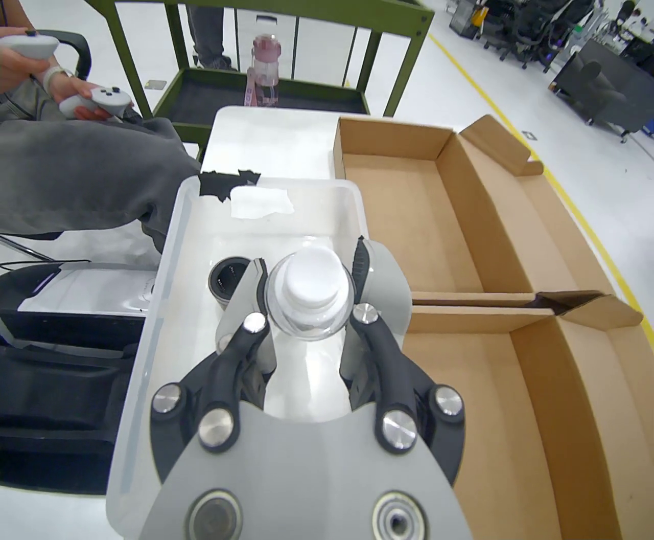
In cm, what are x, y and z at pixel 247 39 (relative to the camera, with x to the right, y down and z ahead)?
(-45.4, -143.4, 150.2)

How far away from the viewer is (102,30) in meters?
1.97

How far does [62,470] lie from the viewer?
1.324ft

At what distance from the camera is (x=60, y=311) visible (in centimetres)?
47.1

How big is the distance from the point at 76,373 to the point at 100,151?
0.46 meters

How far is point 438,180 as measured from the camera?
44.6cm

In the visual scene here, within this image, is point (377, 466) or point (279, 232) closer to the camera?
point (377, 466)

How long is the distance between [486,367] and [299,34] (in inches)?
81.98

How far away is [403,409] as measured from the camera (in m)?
0.06

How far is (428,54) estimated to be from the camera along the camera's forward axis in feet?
8.07

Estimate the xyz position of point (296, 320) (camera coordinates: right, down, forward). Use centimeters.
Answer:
(-0.9, 2.4, 10.0)

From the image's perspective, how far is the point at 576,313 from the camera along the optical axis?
0.26 m

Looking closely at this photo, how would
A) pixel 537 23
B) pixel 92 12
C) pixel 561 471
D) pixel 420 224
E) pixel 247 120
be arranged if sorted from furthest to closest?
pixel 537 23 > pixel 92 12 > pixel 247 120 > pixel 420 224 > pixel 561 471

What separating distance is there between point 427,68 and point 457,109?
741 millimetres

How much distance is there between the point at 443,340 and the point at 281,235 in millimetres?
255

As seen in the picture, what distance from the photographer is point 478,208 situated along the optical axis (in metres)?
0.36

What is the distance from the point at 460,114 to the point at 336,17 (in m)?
1.90

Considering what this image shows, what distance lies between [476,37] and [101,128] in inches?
186.30

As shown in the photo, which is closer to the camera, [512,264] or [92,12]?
[512,264]

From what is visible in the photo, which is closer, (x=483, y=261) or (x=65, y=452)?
(x=483, y=261)

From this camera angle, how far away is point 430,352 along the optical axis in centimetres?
29.1

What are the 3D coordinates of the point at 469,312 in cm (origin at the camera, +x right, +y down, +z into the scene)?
(16.0, 5.4, 25.0)

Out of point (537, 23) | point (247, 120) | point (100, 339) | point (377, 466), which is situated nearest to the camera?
point (377, 466)
